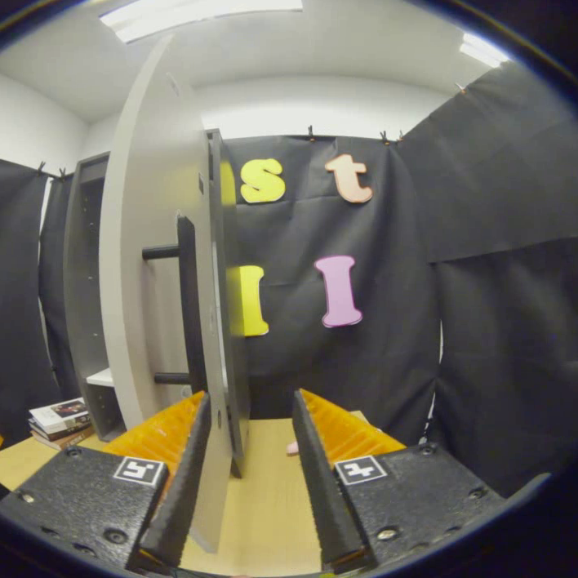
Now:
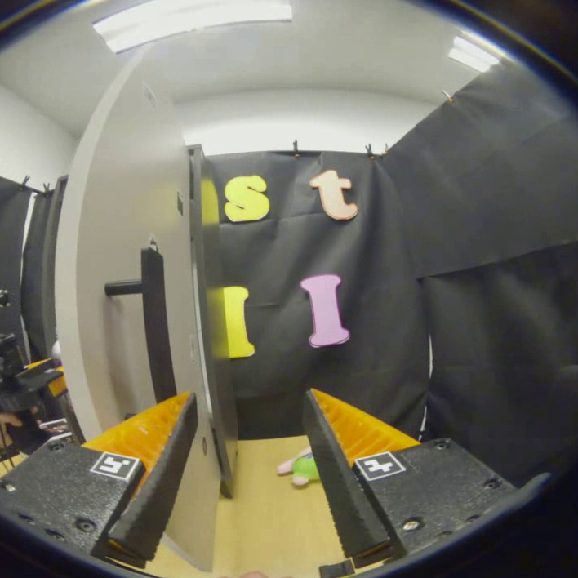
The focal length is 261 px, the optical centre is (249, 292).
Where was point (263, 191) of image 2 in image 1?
[278, 174]
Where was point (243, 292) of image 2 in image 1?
[259, 271]
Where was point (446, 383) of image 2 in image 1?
[455, 369]
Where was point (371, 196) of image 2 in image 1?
[386, 180]
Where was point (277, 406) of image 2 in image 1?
[289, 384]
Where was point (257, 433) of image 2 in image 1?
[268, 413]
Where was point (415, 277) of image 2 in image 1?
[427, 262]
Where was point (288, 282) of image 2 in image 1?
[303, 263]
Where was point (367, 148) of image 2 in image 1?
[382, 135]
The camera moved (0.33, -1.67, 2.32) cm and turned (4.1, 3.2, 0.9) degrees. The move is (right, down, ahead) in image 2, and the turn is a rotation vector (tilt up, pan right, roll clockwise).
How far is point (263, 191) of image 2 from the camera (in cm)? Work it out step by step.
Match in image 1: (278, 174)
Lens distortion: too large to triangulate
Depth by eye ≈ 108.8 cm
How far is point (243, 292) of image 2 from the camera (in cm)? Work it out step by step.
Match in image 1: (259, 271)
Lens distortion: small
Without the rotation = (259, 271) rotated by (-4.1, -3.2, -0.9) degrees = (244, 290)
Parallax in y = 290 − 292 = -2 px, too small to triangulate
Depth by eye ≈ 105.6 cm
